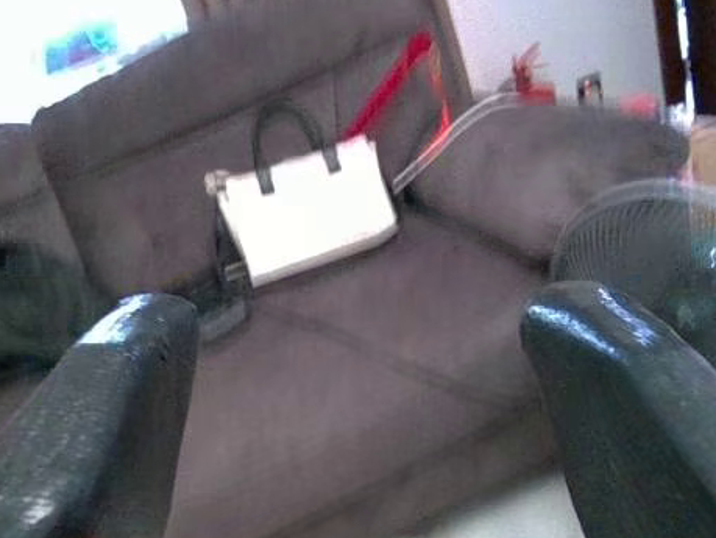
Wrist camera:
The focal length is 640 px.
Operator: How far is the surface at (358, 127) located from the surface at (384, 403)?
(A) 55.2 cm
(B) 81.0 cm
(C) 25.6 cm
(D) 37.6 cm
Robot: A
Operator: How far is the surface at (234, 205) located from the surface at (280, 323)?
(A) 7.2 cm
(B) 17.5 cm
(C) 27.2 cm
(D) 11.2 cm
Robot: C
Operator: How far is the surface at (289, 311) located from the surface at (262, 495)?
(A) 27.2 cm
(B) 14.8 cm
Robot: A
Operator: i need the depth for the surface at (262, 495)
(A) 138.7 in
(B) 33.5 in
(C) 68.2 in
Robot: B
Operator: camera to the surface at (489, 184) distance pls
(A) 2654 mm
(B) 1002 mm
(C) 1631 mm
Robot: B
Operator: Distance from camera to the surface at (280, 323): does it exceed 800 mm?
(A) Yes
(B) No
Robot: A
